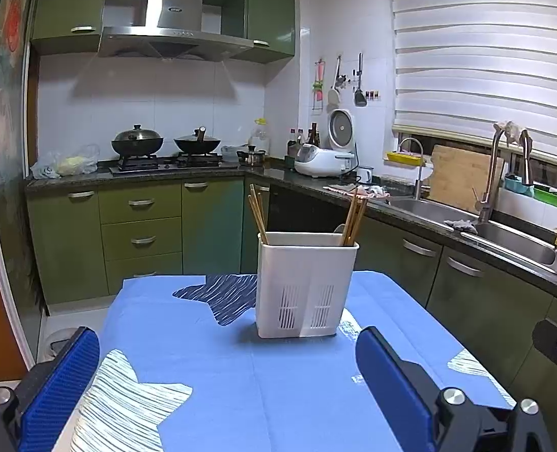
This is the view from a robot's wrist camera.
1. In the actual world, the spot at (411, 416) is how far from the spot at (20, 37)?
186.5 centimetres
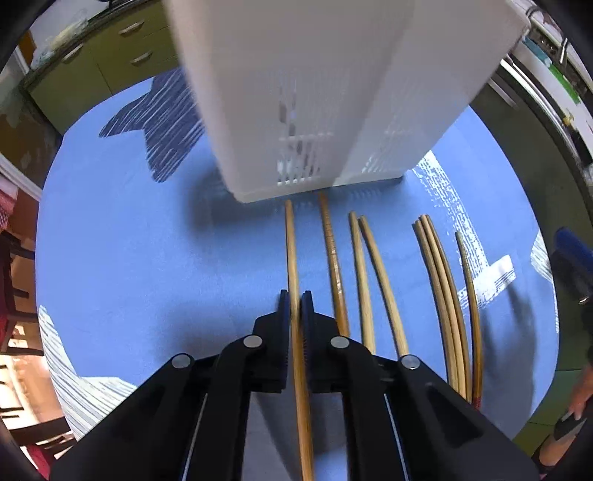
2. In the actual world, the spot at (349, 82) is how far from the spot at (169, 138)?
16.3 centimetres
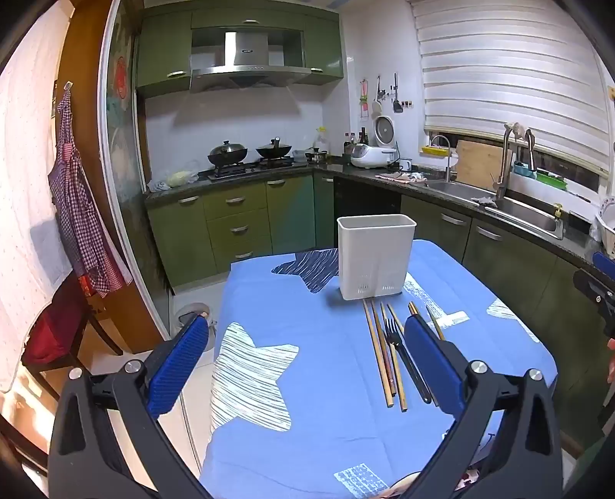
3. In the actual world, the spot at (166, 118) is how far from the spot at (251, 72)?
84.1 centimetres
